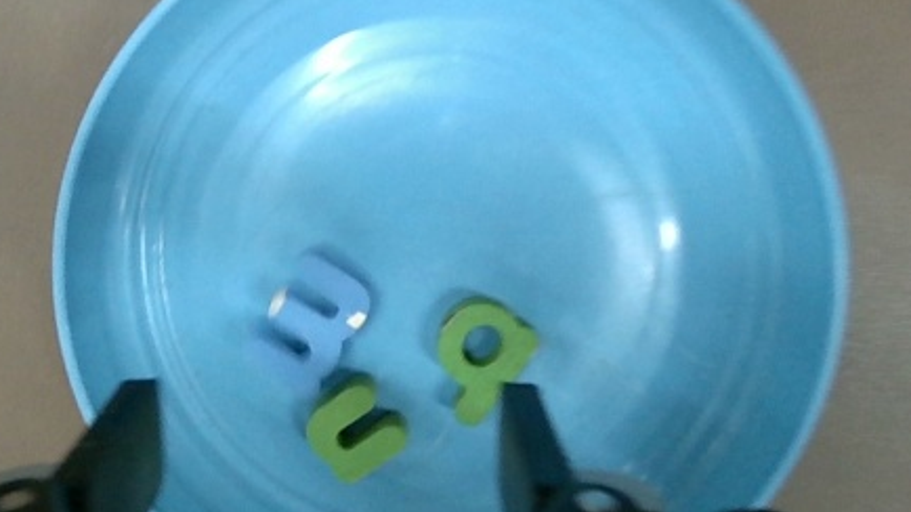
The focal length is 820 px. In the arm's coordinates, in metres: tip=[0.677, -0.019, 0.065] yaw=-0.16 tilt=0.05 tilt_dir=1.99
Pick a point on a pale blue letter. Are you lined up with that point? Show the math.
Pale blue letter: at (320, 309)
Where the gripper would land: (346, 354)
Offset right in the image ≈ -0.007 m
Offset up in the image ≈ 0.012 m
Image right, in the arm's axes = (cos(yaw), sin(yaw)) = (cos(-0.16), sin(-0.16)) = (0.987, -0.159)
Image up, in the arm's axes = (-sin(yaw), cos(yaw)) = (0.159, 0.987)
Move = offset right * image right + offset up * image up = -0.007 * (0.987, -0.159) + 0.012 * (0.159, 0.987) = (-0.005, 0.013) m
Target = tip + move = (0.677, -0.019) + (-0.005, 0.013) = (0.672, -0.006) m
Length of the move = sqrt((-0.005)^2 + 0.013^2) = 0.014 m
Lined up (within 0.02 m)? 0.014 < 0.02, so yes
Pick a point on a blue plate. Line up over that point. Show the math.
Blue plate: at (540, 110)
Where the gripper would land: (346, 354)
Offset right in the image ≈ 0.054 m
Offset up in the image ≈ 0.066 m
Image right, in the arm's axes = (cos(yaw), sin(yaw)) = (cos(-0.16), sin(-0.16)) = (0.987, -0.159)
Image up, in the arm's axes = (-sin(yaw), cos(yaw)) = (0.159, 0.987)
Move = offset right * image right + offset up * image up = 0.054 * (0.987, -0.159) + 0.066 * (0.159, 0.987) = (0.064, 0.057) m
Target = tip + move = (0.677, -0.019) + (0.064, 0.057) = (0.741, 0.038) m
Length of the move = sqrt(0.064^2 + 0.057^2) = 0.086 m
Lined up already (within 0.02 m)? 0.086 >= 0.02, so no
